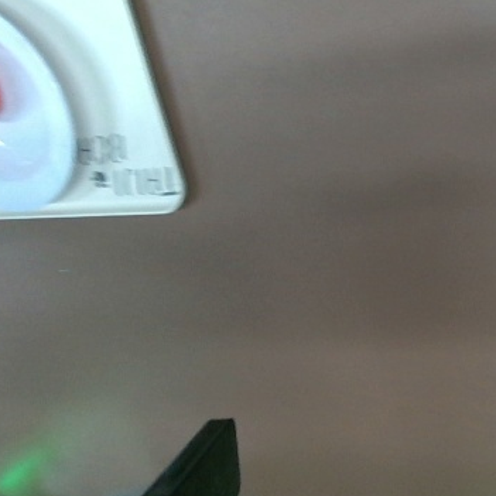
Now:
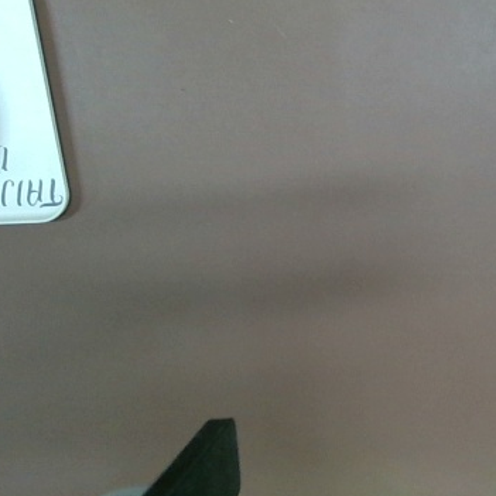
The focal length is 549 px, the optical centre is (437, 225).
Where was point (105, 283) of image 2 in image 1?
[229, 272]
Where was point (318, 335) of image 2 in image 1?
[453, 337]
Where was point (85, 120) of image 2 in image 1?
[189, 102]
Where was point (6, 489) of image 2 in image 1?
[172, 444]
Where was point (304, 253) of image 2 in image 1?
[435, 249]
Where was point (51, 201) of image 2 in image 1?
[170, 190]
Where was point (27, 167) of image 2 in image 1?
[142, 154]
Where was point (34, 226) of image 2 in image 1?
[159, 216]
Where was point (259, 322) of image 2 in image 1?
[387, 320]
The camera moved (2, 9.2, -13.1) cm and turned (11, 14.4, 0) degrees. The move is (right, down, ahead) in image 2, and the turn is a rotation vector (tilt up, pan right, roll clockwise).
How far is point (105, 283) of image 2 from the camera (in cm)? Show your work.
Match in image 1: (229, 272)
Lens distortion: small
Without the rotation = (229, 272) rotated by (-11, -14.4, 0) degrees = (37, 397)
Disparity in y = 397 - 283 = 114 px
Pixels from centre = 397 - 225 = 172 px
Depth = (focal length * move down - pixels from centre * move ahead) / disparity = (549 * 9.2 - 172 * (-13.1)) / 114 = (5050.8 - (-2253.2)) / 114 = 7304 / 114 = 64.1 cm
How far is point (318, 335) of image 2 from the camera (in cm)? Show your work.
Match in image 1: (453, 337)
Lens distortion: small
Without the rotation = (453, 337) rotated by (-11, -14.4, 0) degrees = (309, 458)
Disparity in y = 458 - 335 = 123 px
Pixels from centre = 458 - 225 = 233 px
Depth = (focal length * move down - pixels from centre * move ahead) / disparity = (549 * 9.2 - 233 * (-13.1)) / 123 = (5050.8 - (-3052.3)) / 123 = 8103.1 / 123 = 65.9 cm
